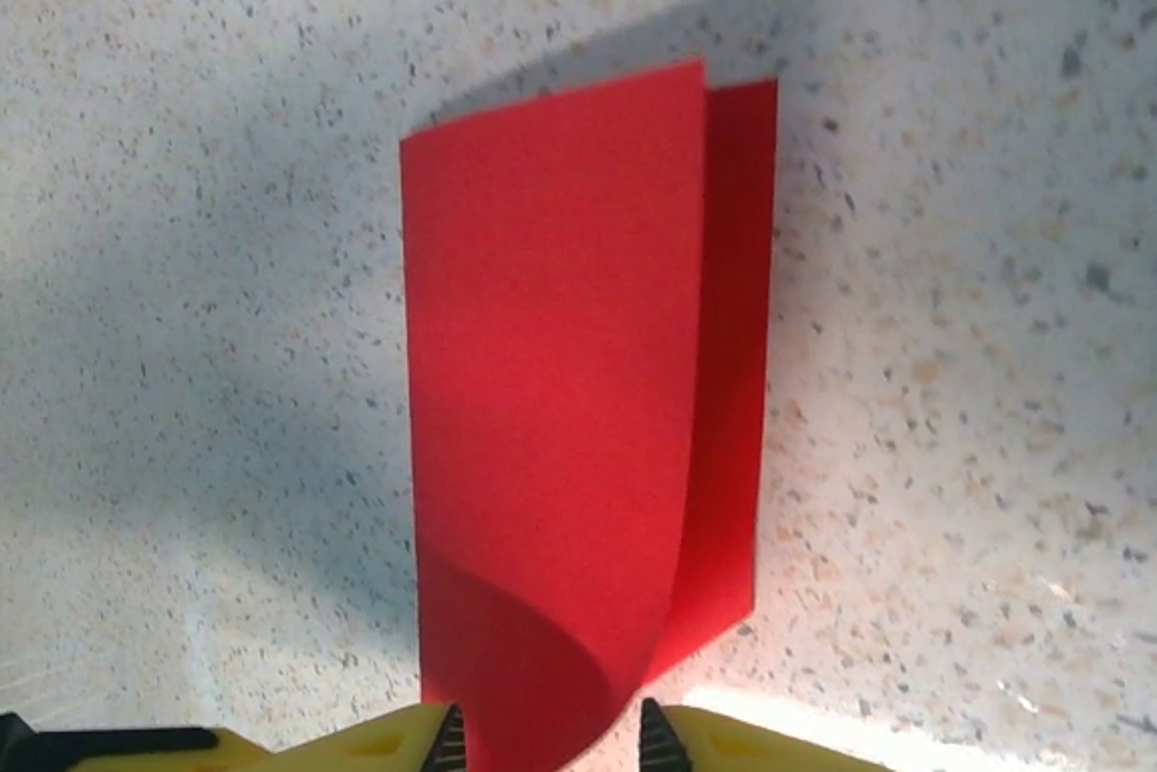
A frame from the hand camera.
End to end, the red paper spans about 12.5 centimetres.
The red paper has a depth from the camera of 14.8 centimetres.
